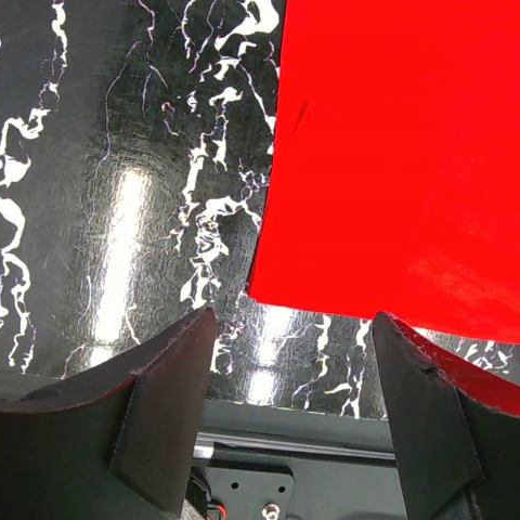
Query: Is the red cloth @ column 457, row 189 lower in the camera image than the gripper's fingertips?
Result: No
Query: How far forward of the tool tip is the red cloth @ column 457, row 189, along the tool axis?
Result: 7.3 inches
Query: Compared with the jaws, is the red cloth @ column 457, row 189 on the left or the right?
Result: Right
